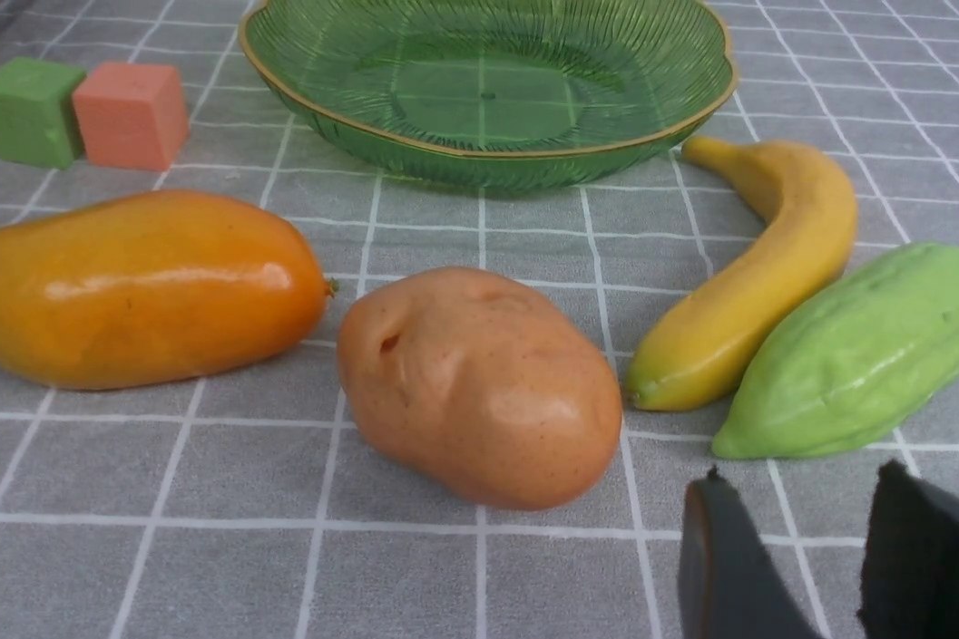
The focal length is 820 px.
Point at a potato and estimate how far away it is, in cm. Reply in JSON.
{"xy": [480, 383], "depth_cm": 21.8}
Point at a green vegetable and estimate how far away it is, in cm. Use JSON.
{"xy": [891, 332], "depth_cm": 26.1}
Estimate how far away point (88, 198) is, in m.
0.363
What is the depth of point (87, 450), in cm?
26.4
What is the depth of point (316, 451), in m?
0.267
